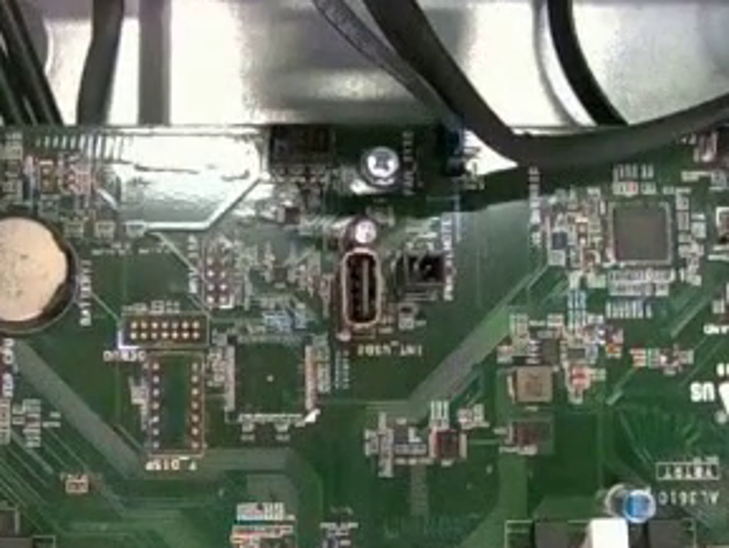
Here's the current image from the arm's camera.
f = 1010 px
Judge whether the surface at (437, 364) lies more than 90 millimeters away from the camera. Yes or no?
Yes

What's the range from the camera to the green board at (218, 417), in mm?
~190 millimeters

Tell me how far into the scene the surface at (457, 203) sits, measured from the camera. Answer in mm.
~205 millimeters

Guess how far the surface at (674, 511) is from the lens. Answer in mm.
~198 millimeters

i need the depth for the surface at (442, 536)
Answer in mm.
~191 millimeters

